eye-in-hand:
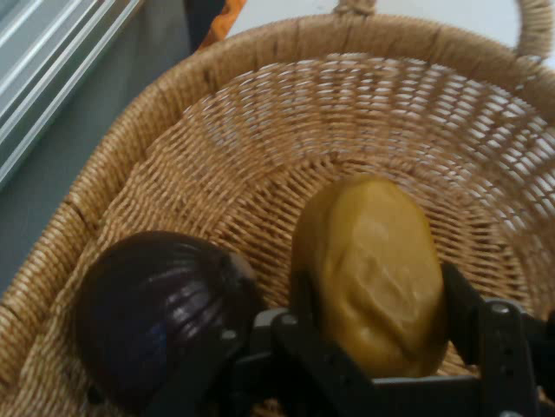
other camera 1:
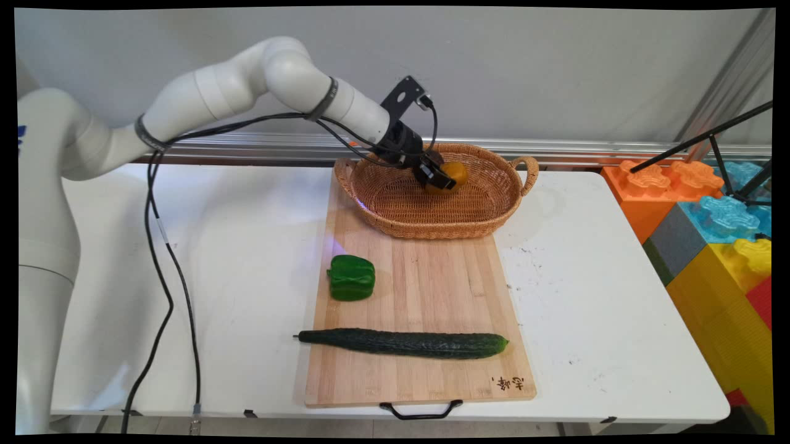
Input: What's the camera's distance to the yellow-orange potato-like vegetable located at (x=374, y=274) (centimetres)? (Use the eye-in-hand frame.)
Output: 15.5 cm
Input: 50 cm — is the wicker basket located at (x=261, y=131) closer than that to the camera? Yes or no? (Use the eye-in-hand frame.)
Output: yes
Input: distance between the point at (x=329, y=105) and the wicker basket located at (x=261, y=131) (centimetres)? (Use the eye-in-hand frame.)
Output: 4.7 cm
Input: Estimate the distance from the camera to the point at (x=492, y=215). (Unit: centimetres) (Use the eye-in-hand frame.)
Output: 30.6 cm
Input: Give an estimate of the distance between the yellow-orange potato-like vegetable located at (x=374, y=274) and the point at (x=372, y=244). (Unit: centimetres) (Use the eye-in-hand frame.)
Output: 1.0 cm
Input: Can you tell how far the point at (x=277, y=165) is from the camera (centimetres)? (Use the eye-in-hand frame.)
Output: 32.7 cm
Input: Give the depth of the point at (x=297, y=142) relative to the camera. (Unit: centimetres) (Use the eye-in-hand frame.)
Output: 33.3 cm
